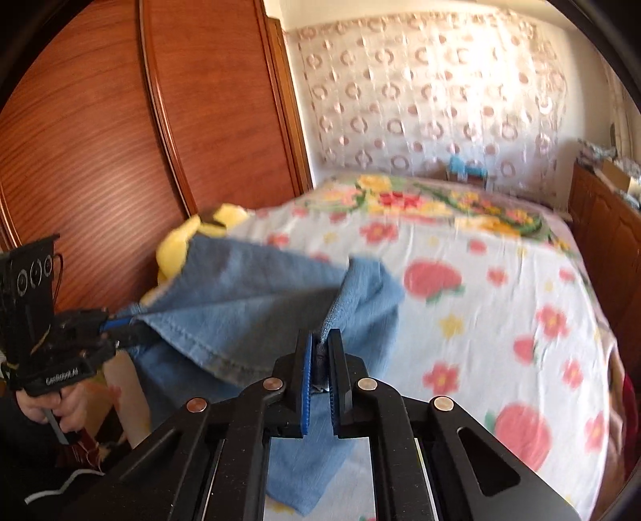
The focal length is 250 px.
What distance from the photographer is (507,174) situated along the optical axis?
1.371m

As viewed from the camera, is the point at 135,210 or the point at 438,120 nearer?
the point at 135,210

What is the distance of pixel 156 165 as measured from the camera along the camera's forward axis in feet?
2.253

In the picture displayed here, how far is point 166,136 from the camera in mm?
670

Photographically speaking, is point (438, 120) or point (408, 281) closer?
point (408, 281)

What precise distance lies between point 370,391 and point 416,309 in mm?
229

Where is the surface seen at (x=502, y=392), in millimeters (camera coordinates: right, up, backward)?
(181, -112, -179)

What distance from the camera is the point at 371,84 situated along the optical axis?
4.965 feet

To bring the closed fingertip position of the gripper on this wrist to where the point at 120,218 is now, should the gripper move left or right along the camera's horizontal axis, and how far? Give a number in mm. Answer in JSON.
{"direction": "left", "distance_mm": 631}

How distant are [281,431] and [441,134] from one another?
6.776 feet

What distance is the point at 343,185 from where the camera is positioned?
132.0 cm

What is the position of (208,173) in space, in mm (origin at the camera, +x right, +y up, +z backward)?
(-421, 407, -876)

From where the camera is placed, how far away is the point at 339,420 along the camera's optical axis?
0.235 feet

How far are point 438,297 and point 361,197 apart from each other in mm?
986

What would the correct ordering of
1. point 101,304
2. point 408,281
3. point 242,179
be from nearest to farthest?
point 408,281
point 101,304
point 242,179

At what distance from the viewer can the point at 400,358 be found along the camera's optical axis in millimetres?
235

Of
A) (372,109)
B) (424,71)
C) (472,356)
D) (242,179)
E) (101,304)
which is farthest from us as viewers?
(372,109)

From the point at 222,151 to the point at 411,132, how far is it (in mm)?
1460

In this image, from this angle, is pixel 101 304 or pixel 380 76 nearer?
pixel 101 304

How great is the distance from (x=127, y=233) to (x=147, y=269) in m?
0.151

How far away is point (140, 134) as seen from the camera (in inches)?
23.48

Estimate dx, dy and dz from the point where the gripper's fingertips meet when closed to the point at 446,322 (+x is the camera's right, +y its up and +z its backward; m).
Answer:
(0.148, -0.015, -0.132)

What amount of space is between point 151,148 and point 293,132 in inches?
32.07

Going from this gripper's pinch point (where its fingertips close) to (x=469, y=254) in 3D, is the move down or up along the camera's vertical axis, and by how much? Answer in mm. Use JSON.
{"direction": "up", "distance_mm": 71}

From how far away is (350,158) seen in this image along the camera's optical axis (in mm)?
2041

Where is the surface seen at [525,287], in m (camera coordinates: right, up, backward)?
(0.294, -0.015, -0.269)

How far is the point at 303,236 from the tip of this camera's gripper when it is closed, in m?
0.347
